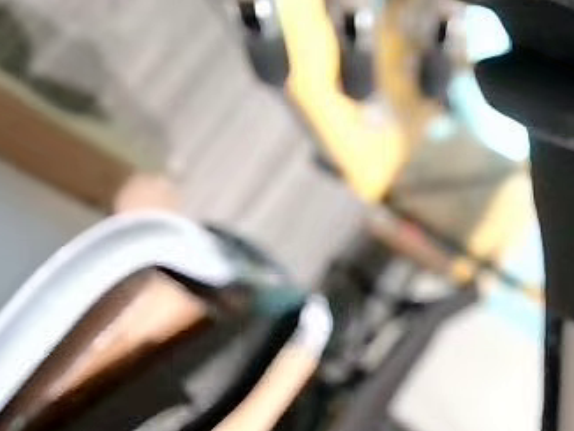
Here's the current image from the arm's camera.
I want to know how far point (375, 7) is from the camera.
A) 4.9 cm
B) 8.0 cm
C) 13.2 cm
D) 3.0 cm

C

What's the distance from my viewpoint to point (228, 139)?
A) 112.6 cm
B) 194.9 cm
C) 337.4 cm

A

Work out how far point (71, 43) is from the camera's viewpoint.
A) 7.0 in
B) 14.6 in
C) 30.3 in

C

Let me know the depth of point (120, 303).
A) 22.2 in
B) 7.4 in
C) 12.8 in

C

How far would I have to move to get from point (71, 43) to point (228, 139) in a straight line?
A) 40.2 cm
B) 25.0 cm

A

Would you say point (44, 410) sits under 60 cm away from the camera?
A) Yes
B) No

A

